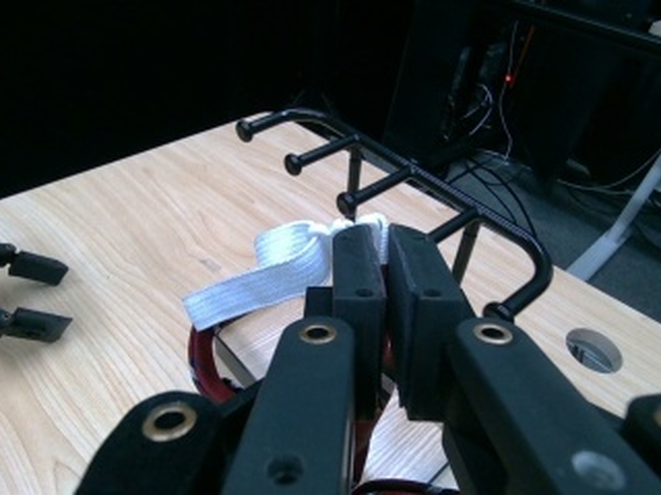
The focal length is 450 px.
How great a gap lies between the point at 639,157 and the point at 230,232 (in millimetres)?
1789

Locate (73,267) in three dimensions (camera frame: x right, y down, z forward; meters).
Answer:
(-0.243, 0.019, 0.430)

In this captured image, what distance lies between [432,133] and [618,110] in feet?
2.461

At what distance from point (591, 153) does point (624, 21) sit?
954mm

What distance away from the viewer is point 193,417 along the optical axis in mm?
58

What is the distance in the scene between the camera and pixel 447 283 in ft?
0.267

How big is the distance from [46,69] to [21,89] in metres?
0.070

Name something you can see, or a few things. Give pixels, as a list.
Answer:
- white strap (261, 273)

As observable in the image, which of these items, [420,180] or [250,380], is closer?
[420,180]

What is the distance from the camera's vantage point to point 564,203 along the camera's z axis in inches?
69.24

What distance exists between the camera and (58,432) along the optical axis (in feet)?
1.030

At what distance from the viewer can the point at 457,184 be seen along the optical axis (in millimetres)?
1772

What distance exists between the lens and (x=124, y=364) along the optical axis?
35.8 cm

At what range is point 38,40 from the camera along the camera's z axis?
0.979 metres

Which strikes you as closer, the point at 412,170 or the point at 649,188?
the point at 412,170

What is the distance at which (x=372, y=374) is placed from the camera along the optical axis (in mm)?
81

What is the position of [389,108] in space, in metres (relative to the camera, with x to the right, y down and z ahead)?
(0.215, -0.506, 1.623)

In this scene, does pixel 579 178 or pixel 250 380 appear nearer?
pixel 250 380
